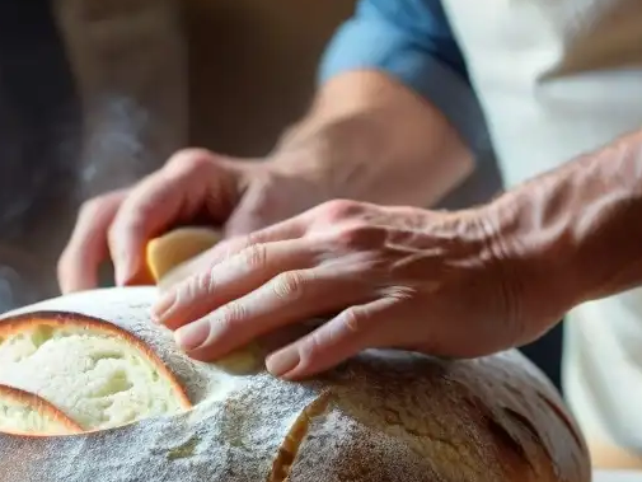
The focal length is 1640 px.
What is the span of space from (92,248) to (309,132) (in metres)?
0.30

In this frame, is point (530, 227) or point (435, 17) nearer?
point (530, 227)

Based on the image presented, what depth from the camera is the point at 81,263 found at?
4.23 feet

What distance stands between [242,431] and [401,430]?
0.10 metres

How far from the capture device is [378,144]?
1.54m

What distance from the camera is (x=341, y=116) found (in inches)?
60.5

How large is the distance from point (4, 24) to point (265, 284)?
174 cm

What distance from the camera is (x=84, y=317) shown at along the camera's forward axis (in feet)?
3.31

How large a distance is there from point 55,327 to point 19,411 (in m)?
0.06

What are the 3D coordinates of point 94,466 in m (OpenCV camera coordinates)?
(-0.13, 0.13, 0.91)

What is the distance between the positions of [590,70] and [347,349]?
555mm

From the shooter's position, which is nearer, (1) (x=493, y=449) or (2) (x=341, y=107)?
(1) (x=493, y=449)

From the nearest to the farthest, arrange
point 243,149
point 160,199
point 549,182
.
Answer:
point 549,182
point 160,199
point 243,149

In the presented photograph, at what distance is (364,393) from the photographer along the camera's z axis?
0.97 meters

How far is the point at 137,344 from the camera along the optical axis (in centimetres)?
98

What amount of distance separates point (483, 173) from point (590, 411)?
54cm

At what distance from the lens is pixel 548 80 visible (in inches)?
57.0

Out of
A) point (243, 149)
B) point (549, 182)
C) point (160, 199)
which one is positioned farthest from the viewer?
point (243, 149)

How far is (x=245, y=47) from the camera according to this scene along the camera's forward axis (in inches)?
103

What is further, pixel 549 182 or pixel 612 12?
pixel 612 12

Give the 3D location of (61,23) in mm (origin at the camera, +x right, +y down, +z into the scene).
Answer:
(-409, -343, 2574)

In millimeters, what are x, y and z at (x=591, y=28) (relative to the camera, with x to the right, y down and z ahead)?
(227, -178, 1395)

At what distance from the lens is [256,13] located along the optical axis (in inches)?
103
